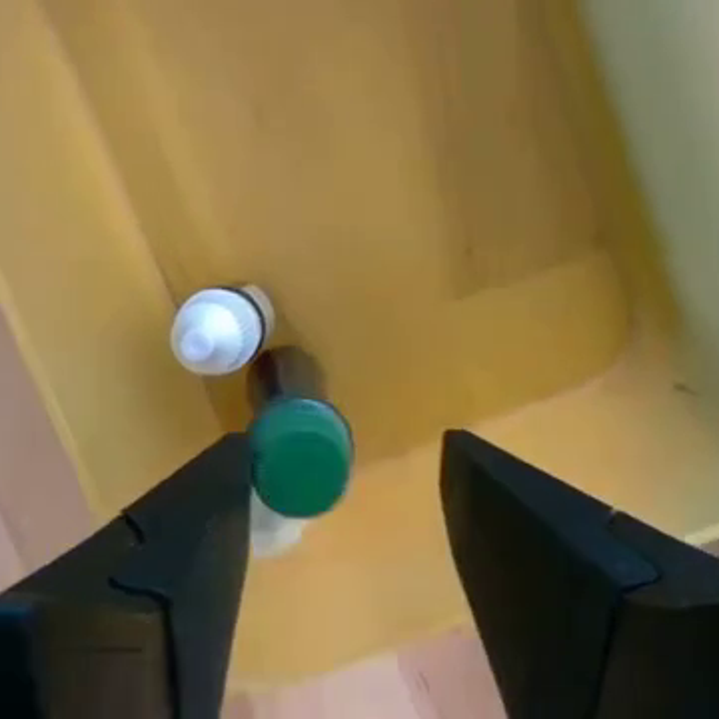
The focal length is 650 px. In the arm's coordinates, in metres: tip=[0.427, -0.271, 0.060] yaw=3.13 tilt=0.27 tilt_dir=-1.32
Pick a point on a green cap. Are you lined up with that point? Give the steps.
Green cap: at (302, 458)
Spot straight below the gripper: (359, 470)
Gap right in the picture ≈ -0.009 m
Gap up in the picture ≈ 0.003 m
Picture right, in the arm's axes = (cos(yaw), sin(yaw)) = (cos(3.13), sin(3.13)) = (-1.000, 0.012)
Picture up, in the arm's axes = (-sin(yaw), cos(yaw)) = (-0.012, -1.000)
Move = gap right × picture right + gap up × picture up = -0.009 × (-1.000, 0.012) + 0.003 × (-0.012, -1.000) = (0.009, -0.003) m
New position = tip + move = (0.427, -0.271) + (0.009, -0.003) = (0.436, -0.274) m
Distance to move = √(0.009² + (-0.003)²) = 0.009 m
Lined up (within 0.02 m)? 0.009 < 0.02, so yes
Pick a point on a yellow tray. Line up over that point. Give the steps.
Yellow tray: at (702, 220)
Spot straight below the gripper: (359, 470)
Gap right in the picture ≈ 0.069 m
Gap up in the picture ≈ 0.045 m
Picture right, in the arm's axes = (cos(yaw), sin(yaw)) = (cos(3.13), sin(3.13)) = (-1.000, 0.012)
Picture up, in the arm's axes = (-sin(yaw), cos(yaw)) = (-0.012, -1.000)
Move = gap right × picture right + gap up × picture up = 0.069 × (-1.000, 0.012) + 0.045 × (-0.012, -1.000) = (-0.070, -0.044) m
New position = tip + move = (0.427, -0.271) + (-0.070, -0.044) = (0.357, -0.315) m
Distance to move = √((-0.070)² + (-0.044)²) = 0.083 m
Lined up before the move (within 0.02 m)? 0.083 ≥ 0.02, so no
